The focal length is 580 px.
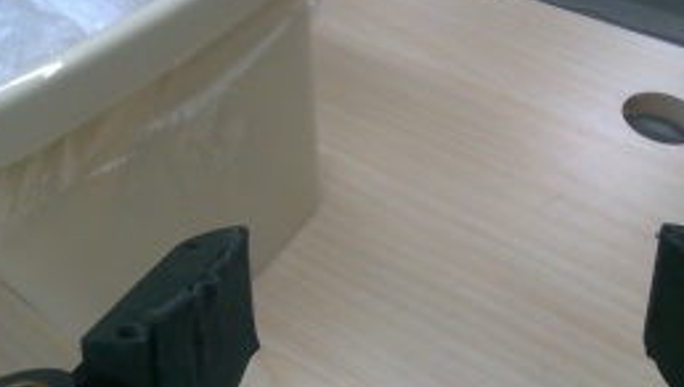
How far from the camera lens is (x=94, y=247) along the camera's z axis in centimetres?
19.4

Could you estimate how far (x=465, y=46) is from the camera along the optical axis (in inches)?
15.81

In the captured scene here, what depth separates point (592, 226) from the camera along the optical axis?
29.0cm

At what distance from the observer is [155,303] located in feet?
0.239

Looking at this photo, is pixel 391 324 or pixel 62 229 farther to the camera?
pixel 391 324

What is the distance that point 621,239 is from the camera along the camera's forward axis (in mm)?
283

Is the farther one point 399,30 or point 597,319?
point 399,30

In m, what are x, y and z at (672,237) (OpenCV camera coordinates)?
(0.053, 0.007, 0.087)

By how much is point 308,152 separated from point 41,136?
0.436ft

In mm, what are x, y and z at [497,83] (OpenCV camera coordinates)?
(102, -72, 373)

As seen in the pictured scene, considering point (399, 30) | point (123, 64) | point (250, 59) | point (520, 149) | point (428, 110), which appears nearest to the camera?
point (123, 64)

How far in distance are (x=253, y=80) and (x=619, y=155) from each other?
0.224 meters

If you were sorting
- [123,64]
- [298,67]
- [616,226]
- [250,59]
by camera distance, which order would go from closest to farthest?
[123,64], [250,59], [298,67], [616,226]

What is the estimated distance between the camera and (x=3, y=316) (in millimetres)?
277

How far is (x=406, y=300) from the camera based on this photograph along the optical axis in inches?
10.54

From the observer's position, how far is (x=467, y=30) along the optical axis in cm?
41.5

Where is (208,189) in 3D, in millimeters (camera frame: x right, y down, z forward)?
(-49, -1, 220)

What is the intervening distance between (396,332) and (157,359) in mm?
200

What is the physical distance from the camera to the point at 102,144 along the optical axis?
0.171m

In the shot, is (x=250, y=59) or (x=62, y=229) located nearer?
(x=62, y=229)

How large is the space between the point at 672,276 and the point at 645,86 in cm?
32.6

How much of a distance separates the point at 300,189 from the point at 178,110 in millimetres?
103

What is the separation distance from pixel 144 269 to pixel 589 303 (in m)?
0.195
